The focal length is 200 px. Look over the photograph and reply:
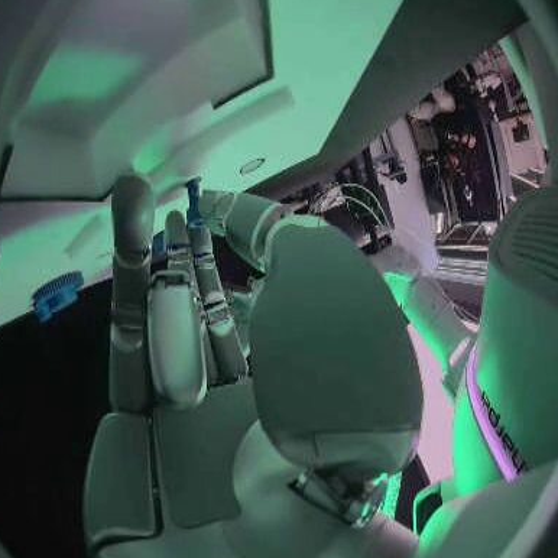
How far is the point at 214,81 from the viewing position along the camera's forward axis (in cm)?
3.6

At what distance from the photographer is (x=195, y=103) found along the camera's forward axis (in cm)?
4.0

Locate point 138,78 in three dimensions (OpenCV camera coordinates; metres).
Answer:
(-0.027, -0.033, 0.024)

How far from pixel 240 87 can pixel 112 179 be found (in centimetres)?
4.7

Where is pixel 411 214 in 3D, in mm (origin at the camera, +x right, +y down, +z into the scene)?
(1803, -661, 2262)

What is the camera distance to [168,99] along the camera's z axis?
3.4cm

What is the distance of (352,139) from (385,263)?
26.8 centimetres

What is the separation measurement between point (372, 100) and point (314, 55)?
11.1cm

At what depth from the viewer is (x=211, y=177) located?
131 millimetres

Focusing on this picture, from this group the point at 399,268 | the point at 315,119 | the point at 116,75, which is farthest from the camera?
the point at 399,268

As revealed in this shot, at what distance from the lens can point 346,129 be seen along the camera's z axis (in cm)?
18.8

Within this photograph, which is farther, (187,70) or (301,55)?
(301,55)

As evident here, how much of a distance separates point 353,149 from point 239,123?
1.033ft

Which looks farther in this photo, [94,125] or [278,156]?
[278,156]

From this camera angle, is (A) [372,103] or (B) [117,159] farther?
(A) [372,103]

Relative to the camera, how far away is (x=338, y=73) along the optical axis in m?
0.079

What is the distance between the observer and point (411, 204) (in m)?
2.224

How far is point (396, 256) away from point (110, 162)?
52.9 centimetres

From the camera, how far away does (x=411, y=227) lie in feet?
7.582

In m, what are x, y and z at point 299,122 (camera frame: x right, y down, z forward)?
(0.017, -0.089, 0.121)

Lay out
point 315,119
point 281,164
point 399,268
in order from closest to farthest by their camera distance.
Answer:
point 315,119, point 281,164, point 399,268

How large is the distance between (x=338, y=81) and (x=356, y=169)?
50.1cm

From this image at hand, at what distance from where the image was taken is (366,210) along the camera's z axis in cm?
56.3
